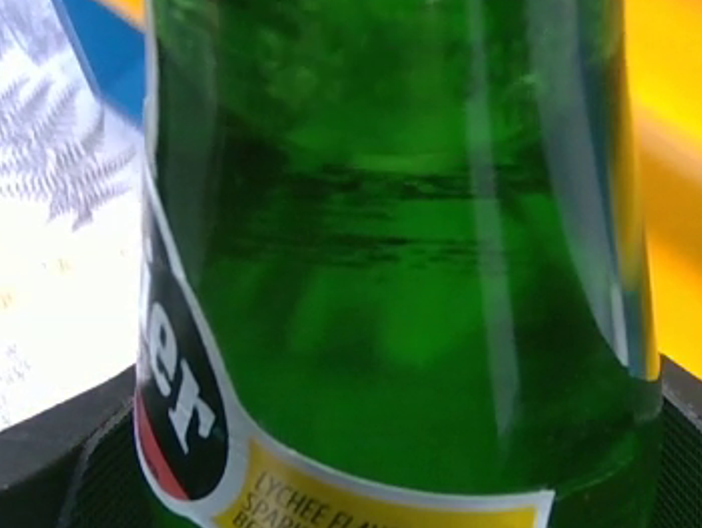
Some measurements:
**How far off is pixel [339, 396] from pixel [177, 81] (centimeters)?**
About 3.1 centimeters

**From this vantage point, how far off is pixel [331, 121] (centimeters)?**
About 6.5 centimeters

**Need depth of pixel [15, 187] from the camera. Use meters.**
About 0.532 meters

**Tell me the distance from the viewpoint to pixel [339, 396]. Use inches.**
About 2.7 inches

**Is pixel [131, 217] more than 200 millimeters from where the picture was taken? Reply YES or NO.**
YES

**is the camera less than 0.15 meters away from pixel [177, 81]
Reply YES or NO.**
YES

